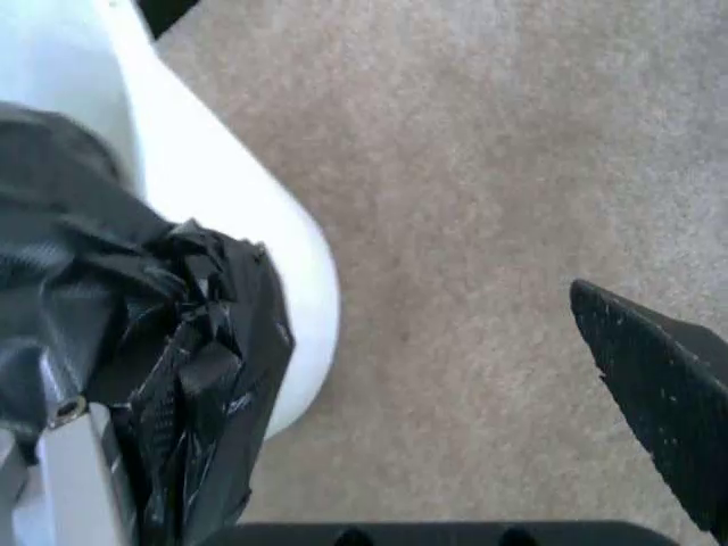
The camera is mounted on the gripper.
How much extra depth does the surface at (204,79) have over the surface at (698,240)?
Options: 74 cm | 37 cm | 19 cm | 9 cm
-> 19 cm
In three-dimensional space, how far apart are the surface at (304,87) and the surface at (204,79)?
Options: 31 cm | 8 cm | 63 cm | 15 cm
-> 15 cm
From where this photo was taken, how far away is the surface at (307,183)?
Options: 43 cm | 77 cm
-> 43 cm
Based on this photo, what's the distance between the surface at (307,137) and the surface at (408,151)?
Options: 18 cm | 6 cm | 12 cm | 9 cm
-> 12 cm
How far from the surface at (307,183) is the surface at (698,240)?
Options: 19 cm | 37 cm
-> 37 cm
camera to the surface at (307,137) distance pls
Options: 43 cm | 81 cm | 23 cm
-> 43 cm
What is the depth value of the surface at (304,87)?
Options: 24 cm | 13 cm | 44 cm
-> 44 cm
